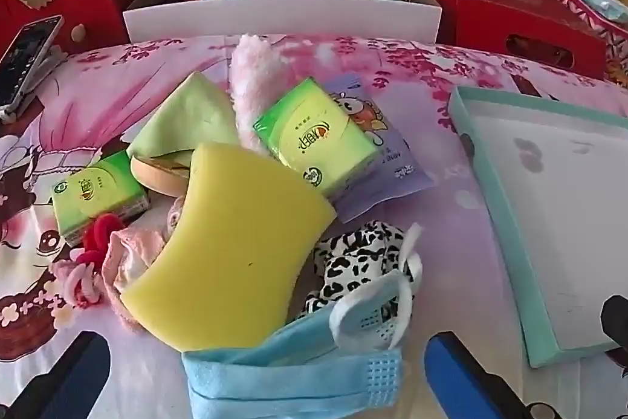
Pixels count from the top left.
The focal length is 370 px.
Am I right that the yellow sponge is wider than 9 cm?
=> no
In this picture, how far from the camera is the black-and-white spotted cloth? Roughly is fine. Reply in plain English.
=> Approximately 17 cm.
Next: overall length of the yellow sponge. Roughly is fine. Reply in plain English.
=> It comes to about 10 cm.
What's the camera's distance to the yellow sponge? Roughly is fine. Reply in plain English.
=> 15 cm from the camera.
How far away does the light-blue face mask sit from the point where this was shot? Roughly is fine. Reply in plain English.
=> Roughly 11 cm from the viewpoint.
